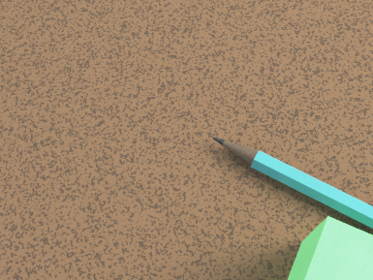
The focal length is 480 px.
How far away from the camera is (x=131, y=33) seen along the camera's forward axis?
304 millimetres

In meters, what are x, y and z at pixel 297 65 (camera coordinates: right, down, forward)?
(0.065, -0.044, 0.295)

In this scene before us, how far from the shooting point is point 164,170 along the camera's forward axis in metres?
0.266

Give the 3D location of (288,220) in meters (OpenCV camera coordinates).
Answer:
(0.052, 0.042, 0.255)

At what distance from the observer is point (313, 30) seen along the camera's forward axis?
30.5cm

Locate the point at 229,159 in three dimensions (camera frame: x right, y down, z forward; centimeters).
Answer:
(2.4, 1.1, 26.9)

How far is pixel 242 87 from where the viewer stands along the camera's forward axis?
0.288m

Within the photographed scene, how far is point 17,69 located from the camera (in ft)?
0.959

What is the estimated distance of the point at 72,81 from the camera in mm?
289

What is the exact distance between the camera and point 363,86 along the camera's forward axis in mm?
289

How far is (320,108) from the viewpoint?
0.283 metres

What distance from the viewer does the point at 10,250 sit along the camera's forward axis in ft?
0.805
